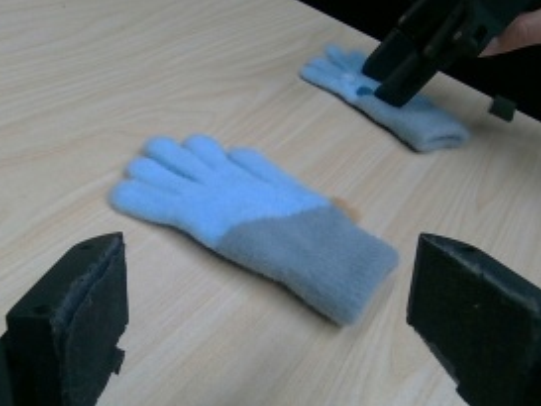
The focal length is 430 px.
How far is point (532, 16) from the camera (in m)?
0.276
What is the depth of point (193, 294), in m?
0.175
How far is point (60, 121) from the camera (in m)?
0.231
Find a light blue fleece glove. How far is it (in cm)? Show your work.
Pixel: (199, 189)
Edges: (140, 157), (380, 281)
Apparent span = sqrt((380 - 140)^2 + (281 - 157)^2) = 270 px
Real span: about 12.9 cm
Distance = focal length * real span / apparent span = 430 * 12.9 / 270 = 20.5 cm
